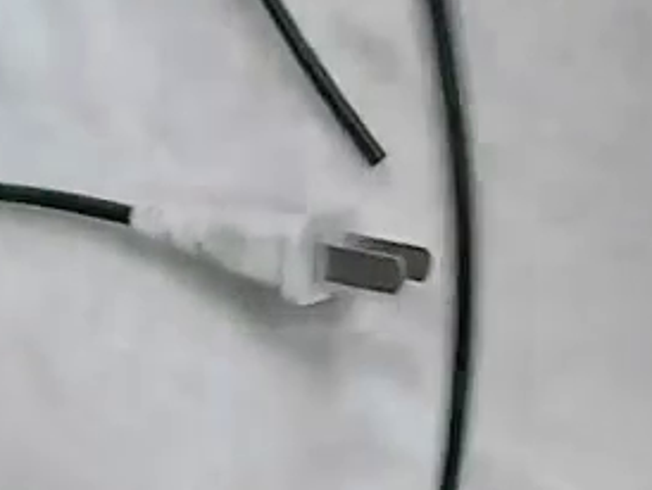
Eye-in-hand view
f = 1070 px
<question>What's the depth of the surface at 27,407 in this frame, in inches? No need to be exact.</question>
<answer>Close to 8 in.</answer>
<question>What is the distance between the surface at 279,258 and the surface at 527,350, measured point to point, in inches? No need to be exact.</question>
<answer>Roughly 2 in.</answer>
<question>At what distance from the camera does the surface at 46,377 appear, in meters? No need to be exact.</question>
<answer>It's roughly 0.21 m from the lens.</answer>
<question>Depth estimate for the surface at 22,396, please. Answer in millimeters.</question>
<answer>It's about 208 mm away.</answer>
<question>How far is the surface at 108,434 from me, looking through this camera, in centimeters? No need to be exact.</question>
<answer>20 cm from the camera.</answer>
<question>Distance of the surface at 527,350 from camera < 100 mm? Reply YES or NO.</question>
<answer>NO</answer>
